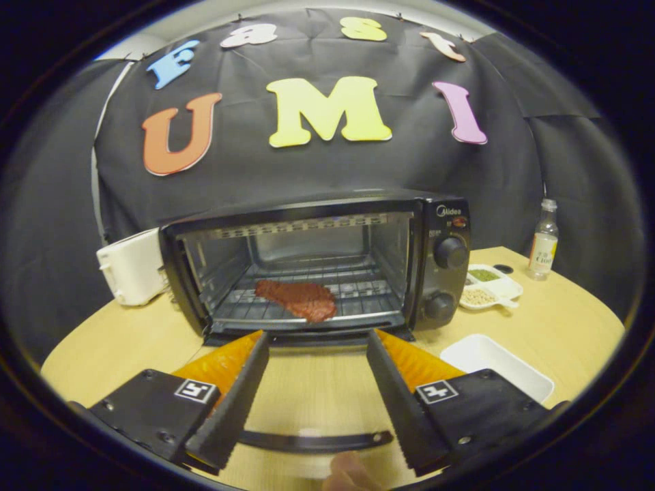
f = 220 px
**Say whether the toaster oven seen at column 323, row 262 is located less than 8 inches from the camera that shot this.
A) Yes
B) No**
B

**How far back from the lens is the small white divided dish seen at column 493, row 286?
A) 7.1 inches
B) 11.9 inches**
B

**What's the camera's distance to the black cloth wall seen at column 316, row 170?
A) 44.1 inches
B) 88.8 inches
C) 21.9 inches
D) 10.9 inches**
C

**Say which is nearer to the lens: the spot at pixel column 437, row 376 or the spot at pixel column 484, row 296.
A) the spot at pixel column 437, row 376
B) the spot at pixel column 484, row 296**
A

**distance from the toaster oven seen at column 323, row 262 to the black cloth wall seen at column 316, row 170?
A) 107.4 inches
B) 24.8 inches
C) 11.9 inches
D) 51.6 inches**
C

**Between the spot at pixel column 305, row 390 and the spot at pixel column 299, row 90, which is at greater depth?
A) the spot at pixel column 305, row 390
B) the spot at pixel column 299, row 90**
B

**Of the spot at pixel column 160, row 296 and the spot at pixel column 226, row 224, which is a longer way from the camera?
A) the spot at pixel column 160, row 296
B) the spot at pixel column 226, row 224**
A

